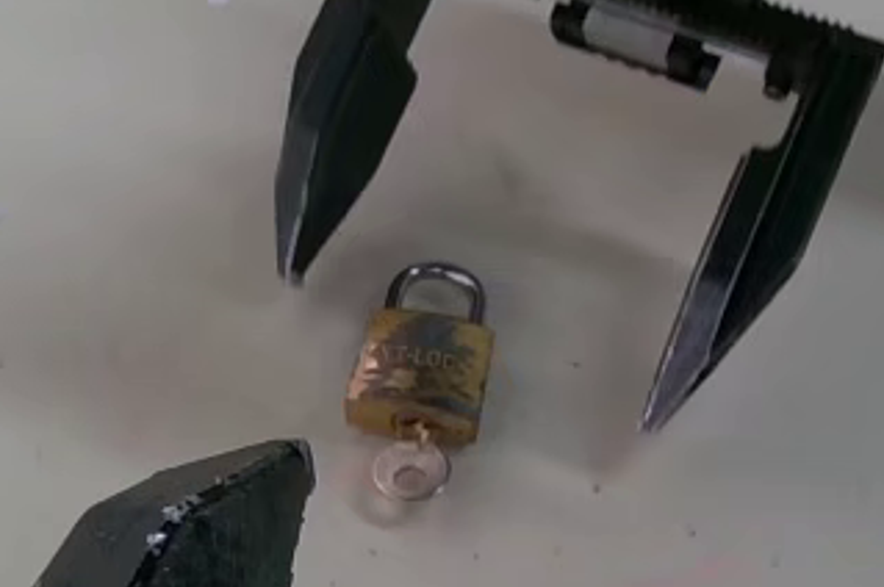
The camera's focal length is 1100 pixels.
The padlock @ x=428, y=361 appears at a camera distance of 19.2cm.
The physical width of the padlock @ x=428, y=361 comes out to 2.2cm.
